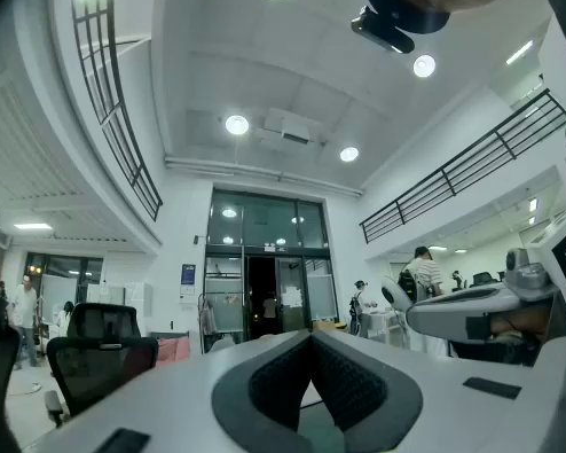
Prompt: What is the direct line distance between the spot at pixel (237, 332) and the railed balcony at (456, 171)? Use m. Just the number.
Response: 6.43

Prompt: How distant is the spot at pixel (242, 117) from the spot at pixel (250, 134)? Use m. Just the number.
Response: 1.18

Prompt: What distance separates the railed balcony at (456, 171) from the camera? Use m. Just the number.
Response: 2.78

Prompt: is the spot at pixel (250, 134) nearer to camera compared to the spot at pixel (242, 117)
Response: no

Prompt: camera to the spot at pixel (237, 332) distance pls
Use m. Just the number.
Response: 3.64

